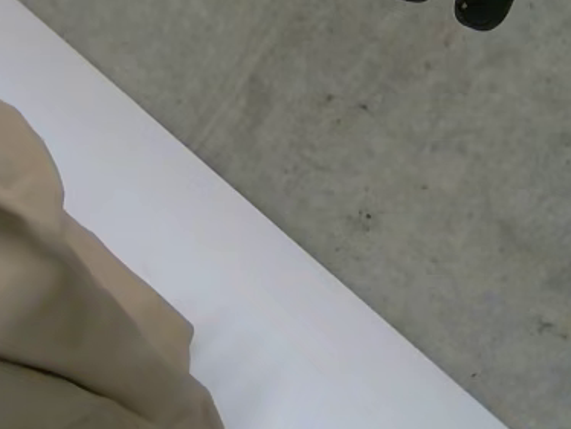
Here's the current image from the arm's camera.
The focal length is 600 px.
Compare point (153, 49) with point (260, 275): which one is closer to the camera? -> point (260, 275)
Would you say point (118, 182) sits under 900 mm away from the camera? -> yes
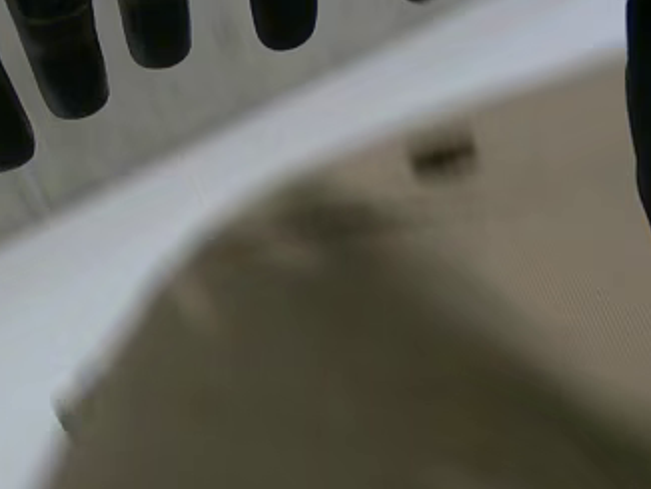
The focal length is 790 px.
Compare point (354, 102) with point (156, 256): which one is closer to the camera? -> point (156, 256)
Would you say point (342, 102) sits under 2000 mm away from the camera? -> yes
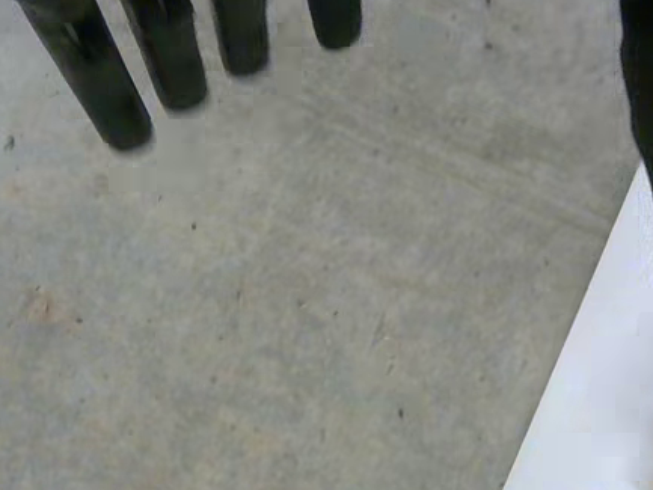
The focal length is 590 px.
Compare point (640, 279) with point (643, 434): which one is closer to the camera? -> point (643, 434)
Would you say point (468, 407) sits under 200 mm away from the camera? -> no
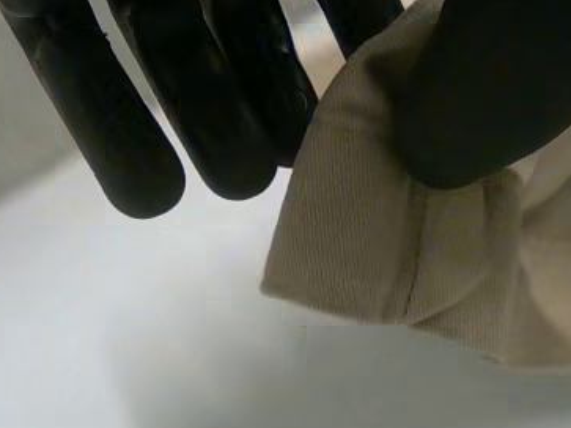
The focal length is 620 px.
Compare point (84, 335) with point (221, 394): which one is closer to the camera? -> point (221, 394)
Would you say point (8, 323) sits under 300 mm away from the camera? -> no
